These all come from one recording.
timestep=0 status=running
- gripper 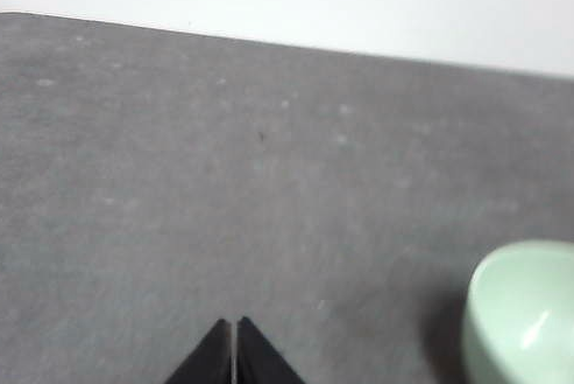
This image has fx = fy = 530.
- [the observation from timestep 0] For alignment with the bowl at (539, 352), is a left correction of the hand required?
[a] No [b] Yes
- a
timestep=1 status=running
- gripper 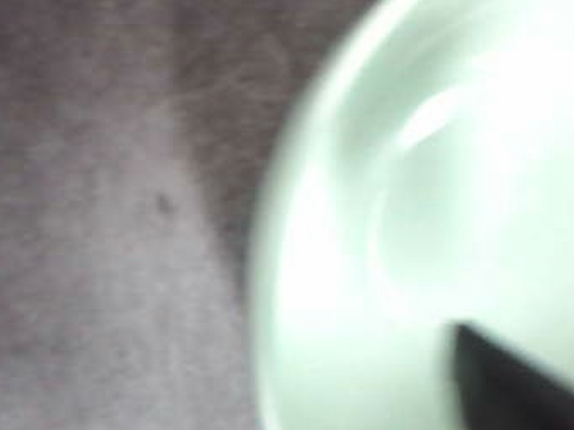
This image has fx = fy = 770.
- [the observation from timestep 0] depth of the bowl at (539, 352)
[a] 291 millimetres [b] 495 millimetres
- a
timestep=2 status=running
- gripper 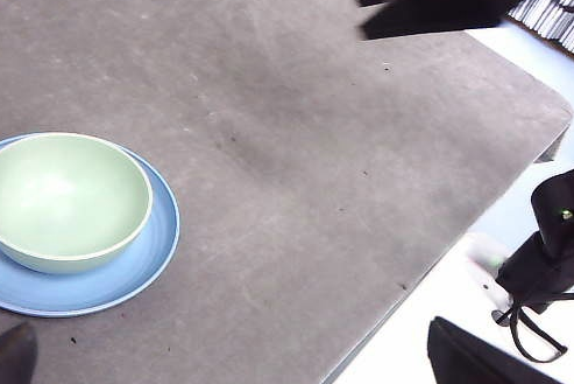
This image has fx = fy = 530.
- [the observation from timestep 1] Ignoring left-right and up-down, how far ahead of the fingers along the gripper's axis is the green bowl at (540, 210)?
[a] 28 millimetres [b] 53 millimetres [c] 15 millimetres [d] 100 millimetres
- b
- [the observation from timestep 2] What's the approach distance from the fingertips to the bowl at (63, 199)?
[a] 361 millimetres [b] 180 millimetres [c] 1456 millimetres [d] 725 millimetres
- a
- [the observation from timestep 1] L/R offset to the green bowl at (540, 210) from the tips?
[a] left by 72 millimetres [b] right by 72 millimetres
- b
